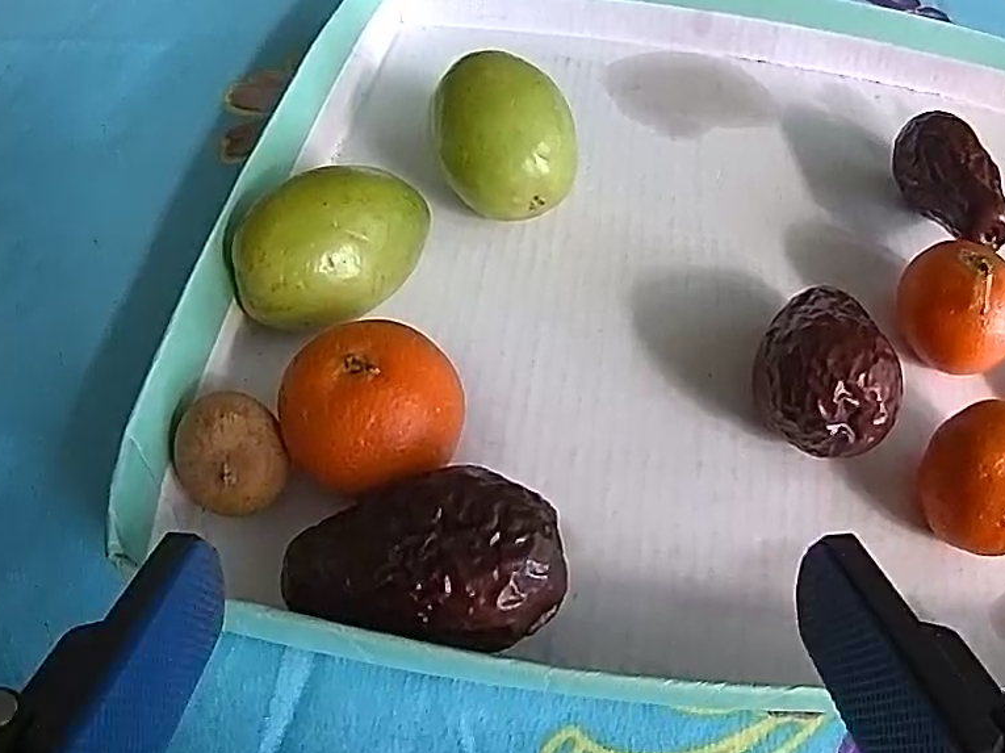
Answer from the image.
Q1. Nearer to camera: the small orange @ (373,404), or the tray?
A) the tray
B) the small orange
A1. B

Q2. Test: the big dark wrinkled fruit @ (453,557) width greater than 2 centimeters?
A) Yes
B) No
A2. A

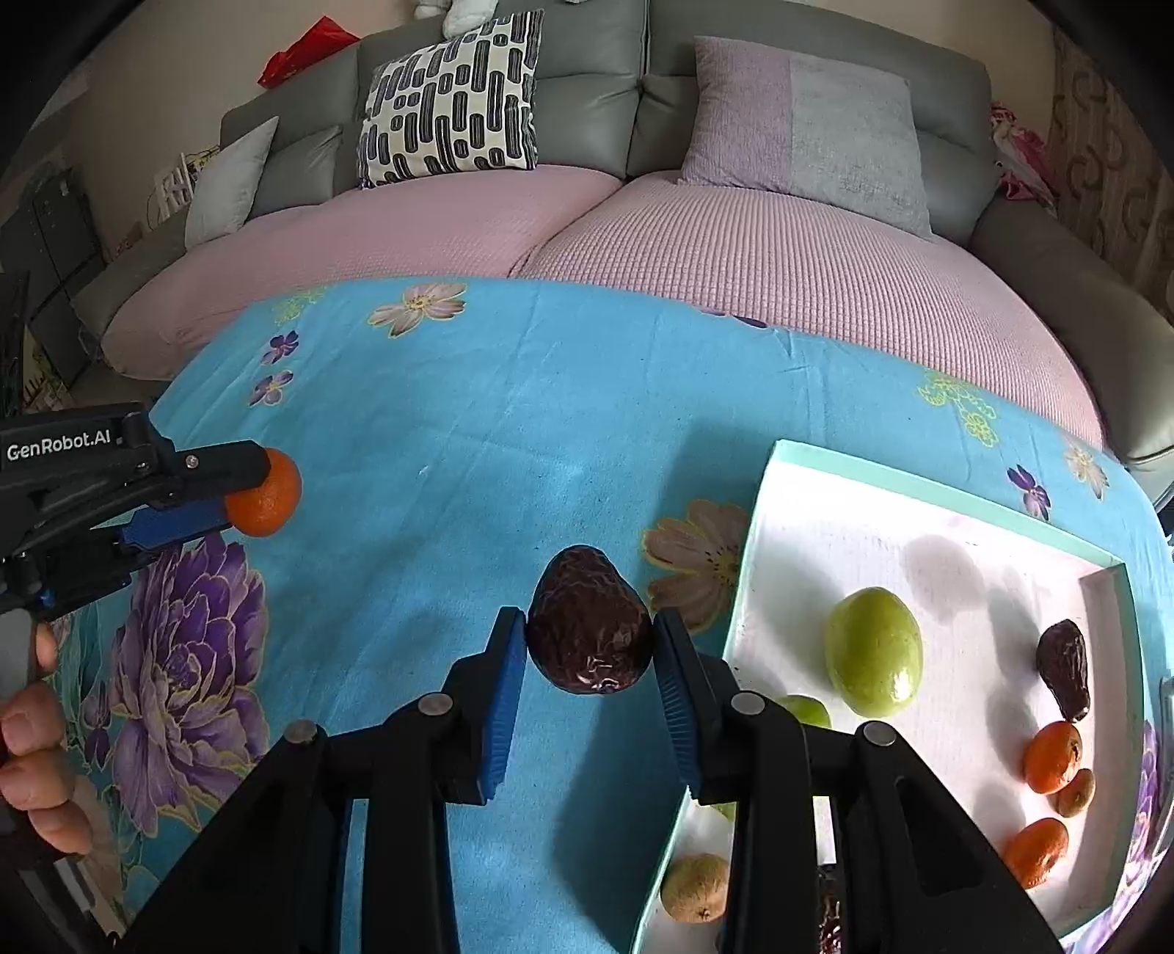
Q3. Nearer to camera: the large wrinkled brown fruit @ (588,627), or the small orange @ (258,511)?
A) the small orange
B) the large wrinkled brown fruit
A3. B

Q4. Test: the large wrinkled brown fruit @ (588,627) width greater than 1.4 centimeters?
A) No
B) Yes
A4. B

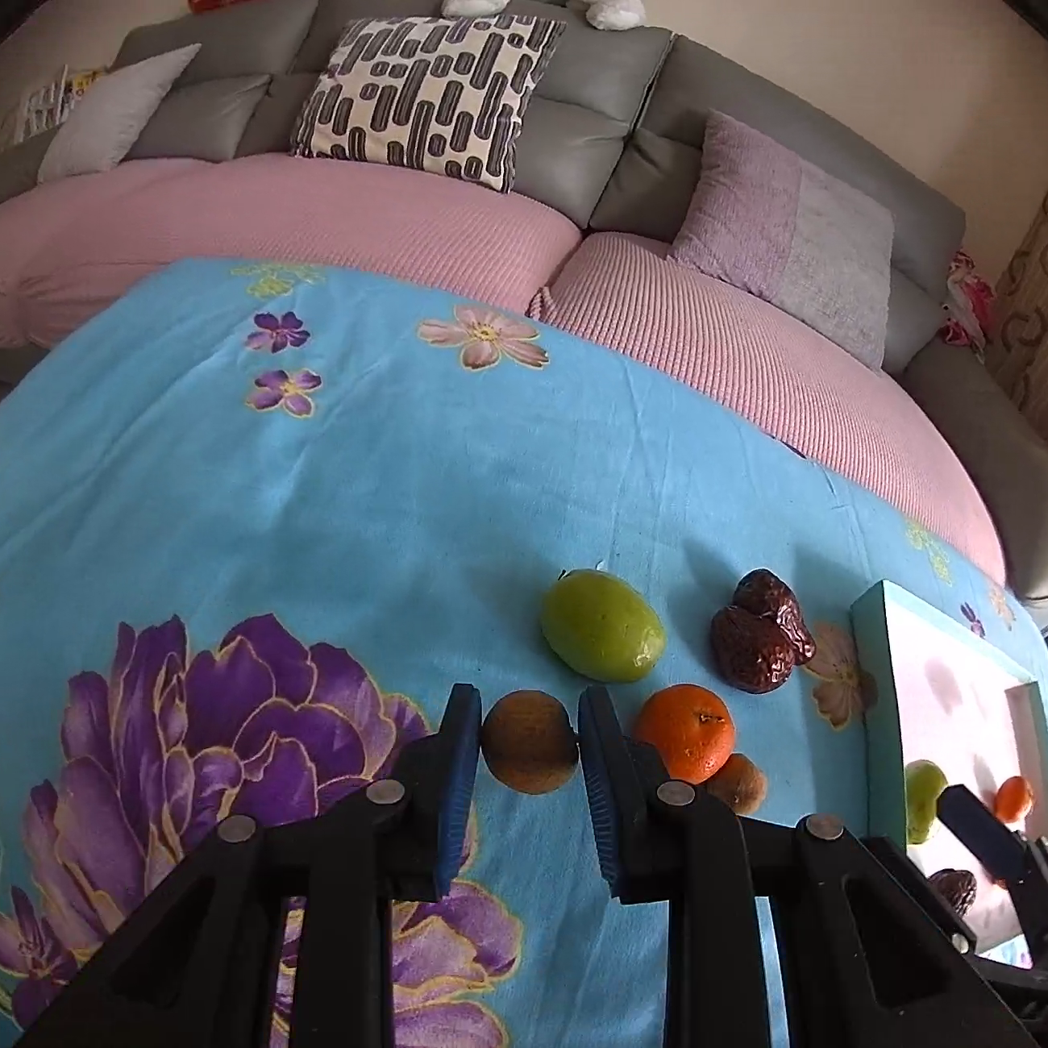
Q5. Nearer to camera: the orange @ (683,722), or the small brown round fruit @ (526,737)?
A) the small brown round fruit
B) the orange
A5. A

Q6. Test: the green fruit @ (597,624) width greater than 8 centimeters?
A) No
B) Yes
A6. A

